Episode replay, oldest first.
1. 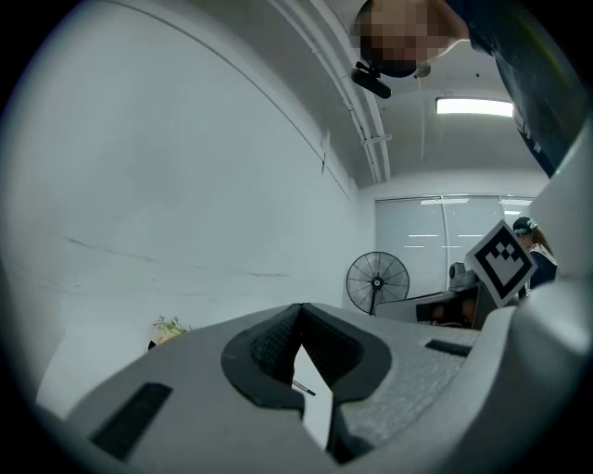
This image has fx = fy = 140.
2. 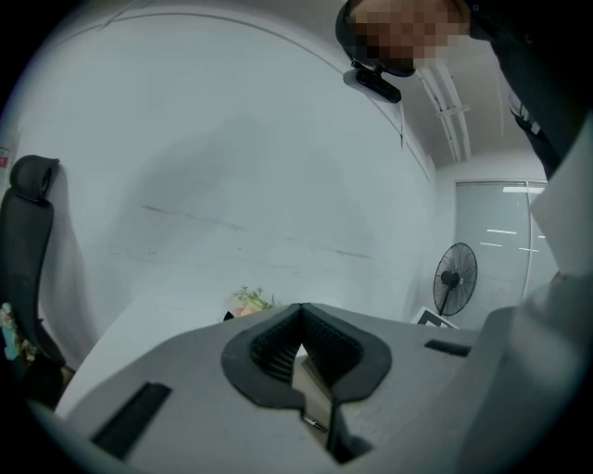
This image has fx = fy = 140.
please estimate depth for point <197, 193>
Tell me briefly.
The depth is 37.3 cm.
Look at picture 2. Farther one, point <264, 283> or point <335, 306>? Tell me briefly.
My answer is point <335, 306>.
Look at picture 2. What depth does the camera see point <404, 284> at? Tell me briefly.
The camera is 111.0 cm from point <404, 284>.
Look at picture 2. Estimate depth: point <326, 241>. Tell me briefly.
Approximately 61.6 cm.
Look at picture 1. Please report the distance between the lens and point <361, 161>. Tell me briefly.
It's 277.3 cm away.
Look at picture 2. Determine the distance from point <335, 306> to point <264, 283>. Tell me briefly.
I'd say 41.5 cm.
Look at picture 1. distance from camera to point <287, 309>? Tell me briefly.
I'd estimate 9.9 cm.
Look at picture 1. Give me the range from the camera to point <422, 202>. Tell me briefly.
183.8 cm or so.
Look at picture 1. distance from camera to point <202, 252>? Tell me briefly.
I'd say 49.8 cm.
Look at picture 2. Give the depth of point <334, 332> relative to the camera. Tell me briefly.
7.0 cm from the camera.
